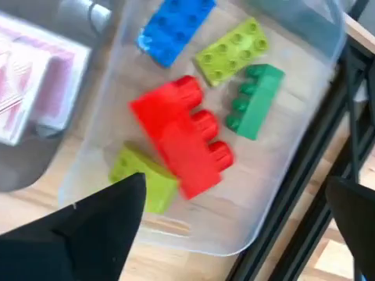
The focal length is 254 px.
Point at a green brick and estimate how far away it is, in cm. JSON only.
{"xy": [254, 97], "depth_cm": 21.4}
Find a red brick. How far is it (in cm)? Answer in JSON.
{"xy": [183, 144], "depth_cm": 20.4}
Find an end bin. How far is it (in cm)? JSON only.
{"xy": [308, 117], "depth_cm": 27.2}
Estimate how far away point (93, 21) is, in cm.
20.0
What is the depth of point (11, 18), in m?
0.16
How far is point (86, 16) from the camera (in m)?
0.20
